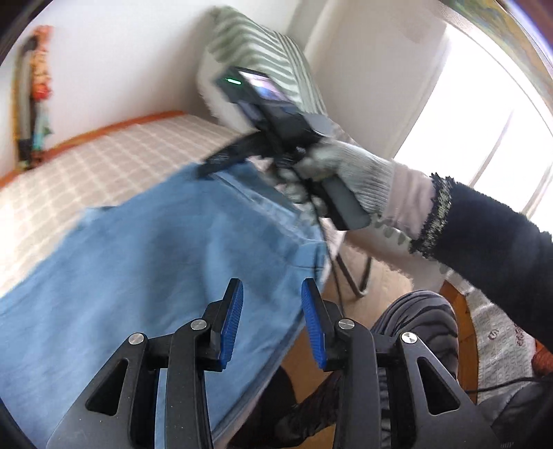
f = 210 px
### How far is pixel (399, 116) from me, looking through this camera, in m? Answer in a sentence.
The camera is separated from pixel (399, 116) by 0.945 m.

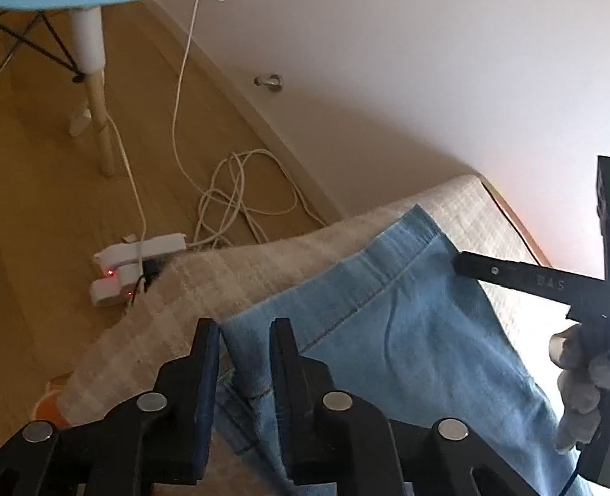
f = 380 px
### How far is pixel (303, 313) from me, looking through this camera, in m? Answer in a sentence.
The camera is separated from pixel (303, 313) by 0.169 m.

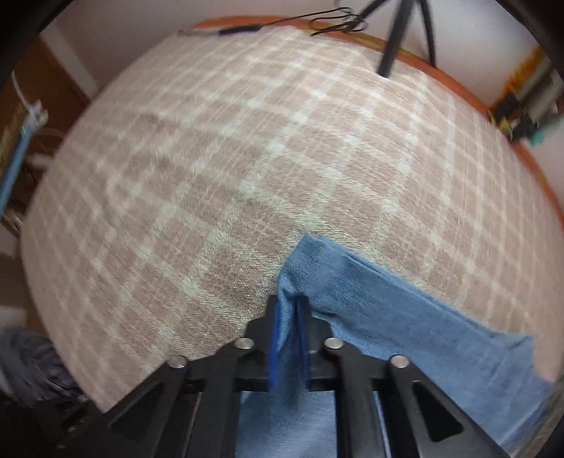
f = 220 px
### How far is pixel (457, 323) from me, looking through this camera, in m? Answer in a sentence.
The camera is separated from pixel (457, 323) by 0.112 m.

